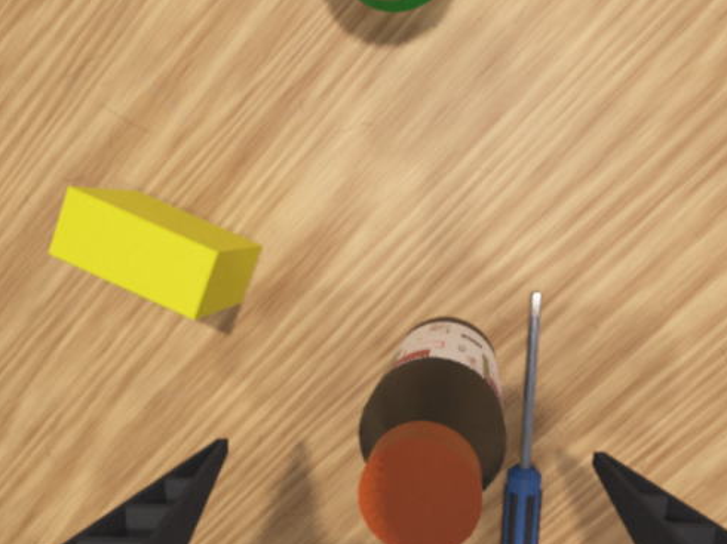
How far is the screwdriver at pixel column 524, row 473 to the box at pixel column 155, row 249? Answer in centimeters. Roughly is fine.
18 cm.
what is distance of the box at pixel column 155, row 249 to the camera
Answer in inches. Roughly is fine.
9 in.
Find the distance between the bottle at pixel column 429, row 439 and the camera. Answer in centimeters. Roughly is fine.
14 cm.
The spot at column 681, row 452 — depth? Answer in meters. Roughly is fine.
0.26 m.
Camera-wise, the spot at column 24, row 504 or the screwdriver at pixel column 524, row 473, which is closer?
The screwdriver at pixel column 524, row 473.
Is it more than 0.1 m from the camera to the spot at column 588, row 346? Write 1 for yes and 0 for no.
1
